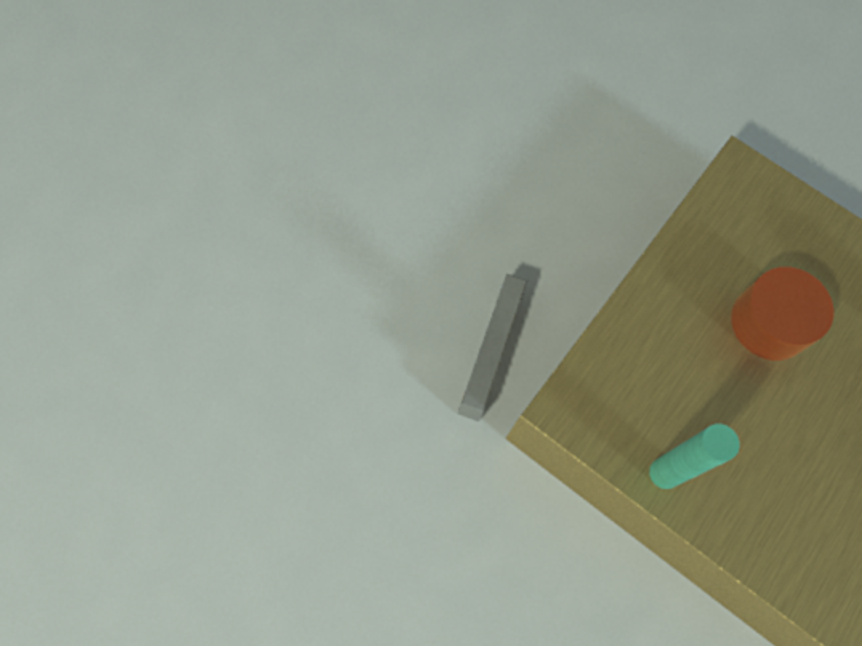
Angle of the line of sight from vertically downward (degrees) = 20°
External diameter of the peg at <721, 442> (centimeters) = 1.3 cm
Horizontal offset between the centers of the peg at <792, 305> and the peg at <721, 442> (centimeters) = 8.9 cm
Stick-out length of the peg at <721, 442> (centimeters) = 6.4 cm
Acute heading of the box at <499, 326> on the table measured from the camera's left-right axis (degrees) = 70°
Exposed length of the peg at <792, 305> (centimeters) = 2.3 cm
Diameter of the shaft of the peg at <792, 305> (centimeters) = 3.6 cm
